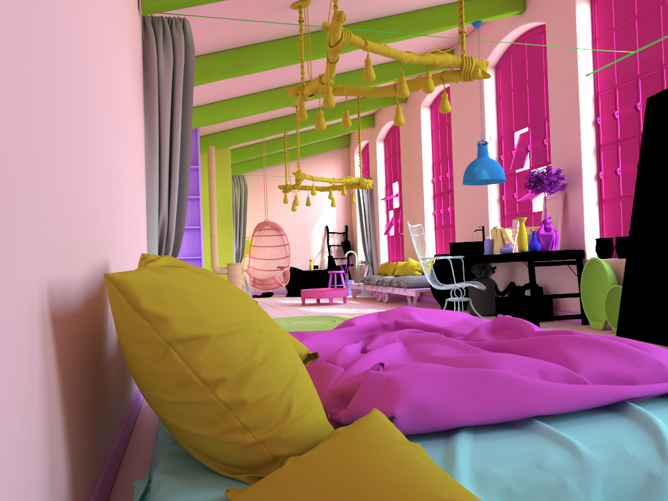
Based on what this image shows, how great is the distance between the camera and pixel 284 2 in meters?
5.52

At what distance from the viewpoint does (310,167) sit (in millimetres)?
15003

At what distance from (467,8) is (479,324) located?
5101 millimetres

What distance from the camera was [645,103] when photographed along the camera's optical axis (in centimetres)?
565

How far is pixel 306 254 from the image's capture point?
1494cm

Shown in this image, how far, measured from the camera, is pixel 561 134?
663cm

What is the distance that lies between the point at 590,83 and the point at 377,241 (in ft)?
23.8

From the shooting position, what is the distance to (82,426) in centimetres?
160

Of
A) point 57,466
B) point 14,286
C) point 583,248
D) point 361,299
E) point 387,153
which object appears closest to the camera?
point 14,286

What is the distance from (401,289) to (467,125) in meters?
2.80

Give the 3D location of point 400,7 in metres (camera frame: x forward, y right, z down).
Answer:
(6.62, 0.77, -2.86)

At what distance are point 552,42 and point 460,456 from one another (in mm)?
6402

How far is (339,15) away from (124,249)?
2.35 meters

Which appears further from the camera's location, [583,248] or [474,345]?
[583,248]

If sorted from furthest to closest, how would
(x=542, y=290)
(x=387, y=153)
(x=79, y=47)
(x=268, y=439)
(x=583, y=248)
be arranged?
(x=387, y=153) → (x=542, y=290) → (x=583, y=248) → (x=79, y=47) → (x=268, y=439)

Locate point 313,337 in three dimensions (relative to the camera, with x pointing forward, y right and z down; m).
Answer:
(2.63, -0.09, 0.36)

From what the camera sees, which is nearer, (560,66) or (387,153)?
(560,66)

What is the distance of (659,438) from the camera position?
5.50 ft

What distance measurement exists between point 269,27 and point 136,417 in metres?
4.47

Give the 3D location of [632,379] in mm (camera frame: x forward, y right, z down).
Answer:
(2060, 1063, 437)

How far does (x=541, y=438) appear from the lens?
1.71m

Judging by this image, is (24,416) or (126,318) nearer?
(24,416)

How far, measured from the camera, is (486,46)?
821 centimetres
